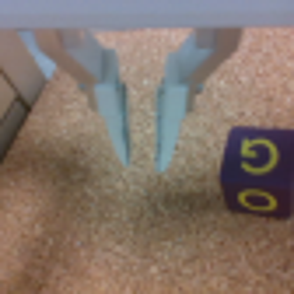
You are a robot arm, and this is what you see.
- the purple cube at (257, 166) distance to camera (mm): 183
